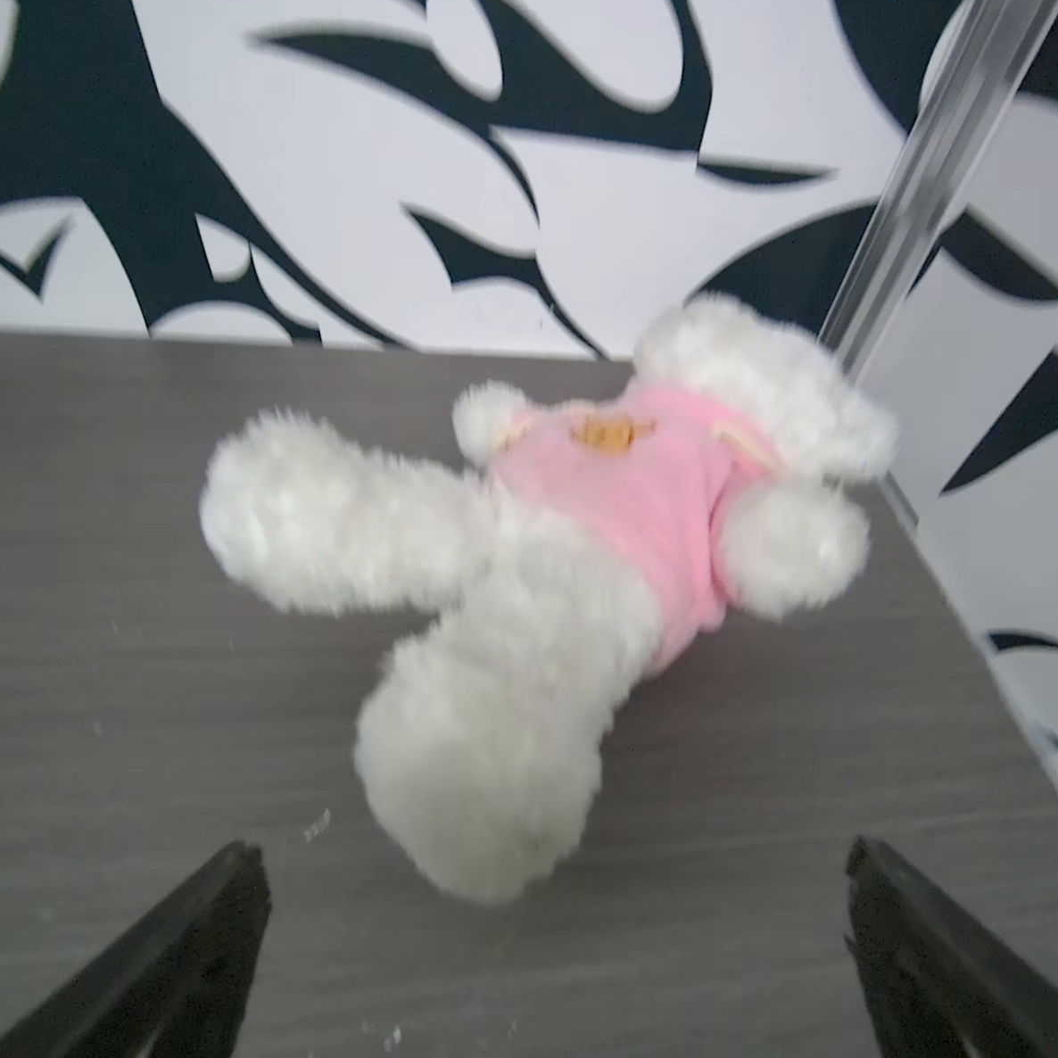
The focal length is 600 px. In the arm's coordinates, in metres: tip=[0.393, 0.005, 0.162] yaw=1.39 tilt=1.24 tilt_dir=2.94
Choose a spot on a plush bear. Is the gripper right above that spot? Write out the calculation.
Plush bear: pixel (531, 580)
Going straight down, the gripper lands at: (535, 1019)
Offset right in the picture ~ -0.011 m
Offset up in the picture ~ 0.099 m
Picture right, in the arm's axes = (cos(yaw), sin(yaw)) = (cos(1.39), sin(1.39)) = (0.180, 0.984)
Picture up, in the arm's axes = (-sin(yaw), cos(yaw)) = (-0.984, 0.180)
Move = offset right * picture right + offset up * picture up = -0.011 * (0.180, 0.984) + 0.099 * (-0.984, 0.180) = (-0.099, 0.007) m
New position = tip + move = (0.393, 0.005) + (-0.099, 0.007) = (0.294, 0.012) m
Distance to move = sqrt((-0.099)**2 + 0.007**2) = 0.099 m
Lined up (within 0.02 m)? 0.099 >= 0.02, so no
